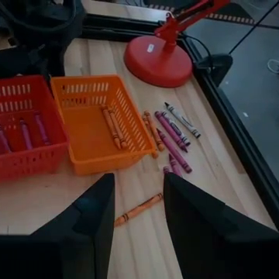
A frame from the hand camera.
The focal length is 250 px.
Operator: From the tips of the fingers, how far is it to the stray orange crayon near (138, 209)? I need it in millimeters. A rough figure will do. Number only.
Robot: 234
